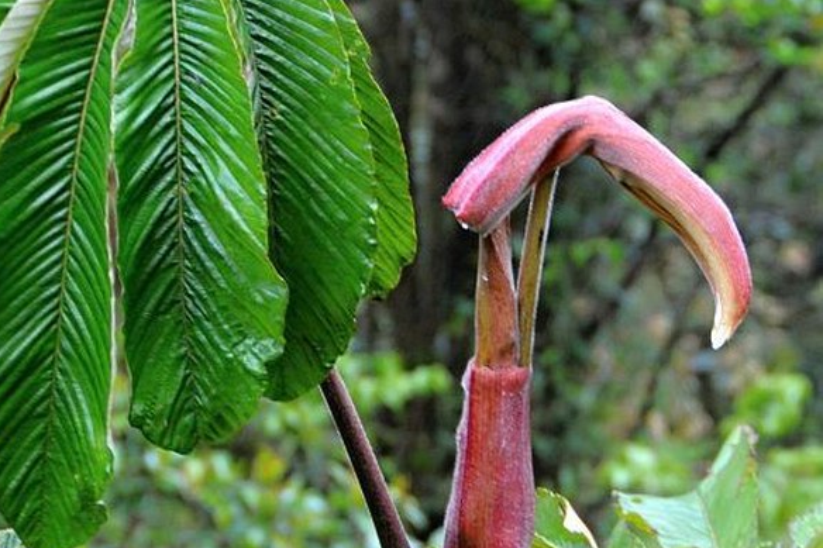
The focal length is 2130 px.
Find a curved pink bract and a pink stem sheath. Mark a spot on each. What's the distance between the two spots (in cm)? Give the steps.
Curved pink bract: pixel (630, 169), depth ≈ 126.3 cm
Pink stem sheath: pixel (489, 486), depth ≈ 124.1 cm
Offset across the image ≈ 20.4 cm
Depth offset = 126.3 - 124.1 = 2.2 cm
Distance = sqrt(offset across the image^2 + depth offset^2) = sqrt(20.4^2 + 2.2^2) = 20.5 cm
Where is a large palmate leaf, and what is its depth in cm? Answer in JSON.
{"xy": [48, 268], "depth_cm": 121.2}
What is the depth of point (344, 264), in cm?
124.7
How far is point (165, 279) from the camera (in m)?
1.21
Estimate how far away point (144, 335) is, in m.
1.22
